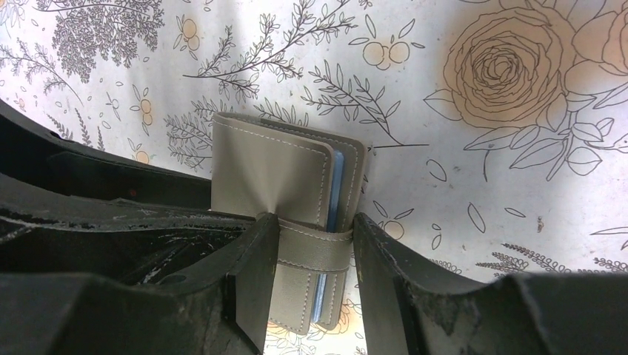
> Determine the axial distance between the fingertips and the blue credit card at 338,166. Answer in cm.
0.9 cm
> Looking at this frame, how far are the fingertips from the card holder at 273,155 (cm)?
3.6 cm
> What's the lateral misalignment of the blue credit card at 338,166 relative to the jaws (cm)?
1.0 cm right
